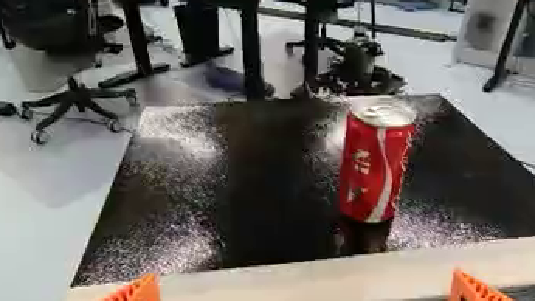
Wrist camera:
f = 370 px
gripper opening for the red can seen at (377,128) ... 51 millimetres.
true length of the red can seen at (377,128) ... 106 millimetres.
